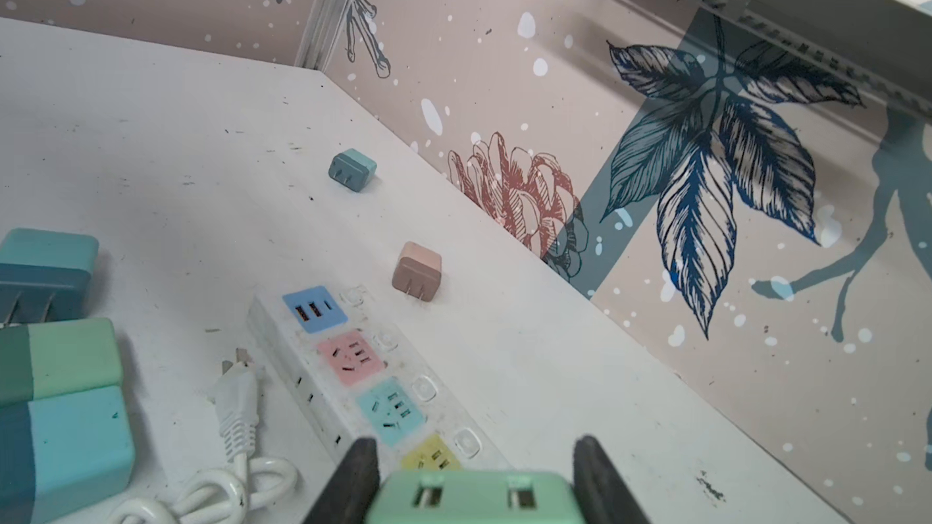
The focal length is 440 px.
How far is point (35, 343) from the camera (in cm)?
20.6
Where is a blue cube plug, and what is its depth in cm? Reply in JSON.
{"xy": [36, 280], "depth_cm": 22.9}
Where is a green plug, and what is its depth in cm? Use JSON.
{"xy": [49, 359], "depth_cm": 20.4}
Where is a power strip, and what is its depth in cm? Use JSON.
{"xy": [361, 381], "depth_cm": 27.4}
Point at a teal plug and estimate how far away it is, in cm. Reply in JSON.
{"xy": [53, 461], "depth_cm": 17.6}
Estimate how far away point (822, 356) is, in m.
0.512
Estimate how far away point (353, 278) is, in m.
0.394
